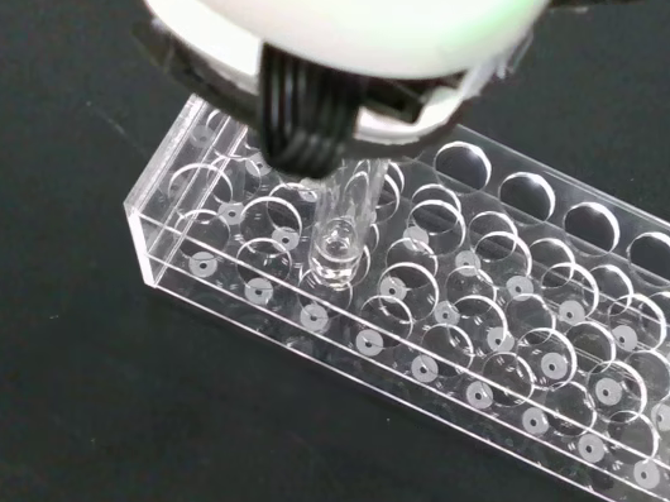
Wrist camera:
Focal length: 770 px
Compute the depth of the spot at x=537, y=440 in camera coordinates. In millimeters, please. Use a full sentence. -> The distance from the camera to the spot at x=537, y=440 is 295 mm.
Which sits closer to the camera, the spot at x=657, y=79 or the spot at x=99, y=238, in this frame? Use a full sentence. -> When the spot at x=657, y=79 and the spot at x=99, y=238 are compared by distance to the camera, the closer is the spot at x=99, y=238.
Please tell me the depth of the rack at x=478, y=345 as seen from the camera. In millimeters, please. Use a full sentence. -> The distance between the lens and the rack at x=478, y=345 is 301 mm.
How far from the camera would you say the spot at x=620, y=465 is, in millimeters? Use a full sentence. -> Along the camera's viewing axis, the spot at x=620, y=465 is 295 mm out.
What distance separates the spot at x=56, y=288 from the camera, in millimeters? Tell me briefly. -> The depth of the spot at x=56, y=288 is 292 mm.
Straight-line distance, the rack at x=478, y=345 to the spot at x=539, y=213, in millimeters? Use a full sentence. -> In the real scene, the rack at x=478, y=345 and the spot at x=539, y=213 are separated by 68 mm, point to point.
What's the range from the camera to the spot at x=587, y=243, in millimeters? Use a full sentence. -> From where the picture was taken, the spot at x=587, y=243 is about 325 mm away.
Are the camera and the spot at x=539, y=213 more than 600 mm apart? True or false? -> False.
